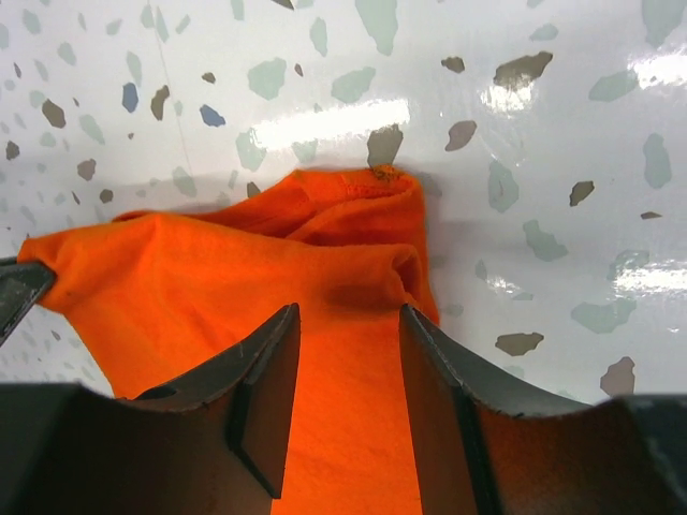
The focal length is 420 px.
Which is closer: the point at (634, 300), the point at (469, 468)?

the point at (469, 468)

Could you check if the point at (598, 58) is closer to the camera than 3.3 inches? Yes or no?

no

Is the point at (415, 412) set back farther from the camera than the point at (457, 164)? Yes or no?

no

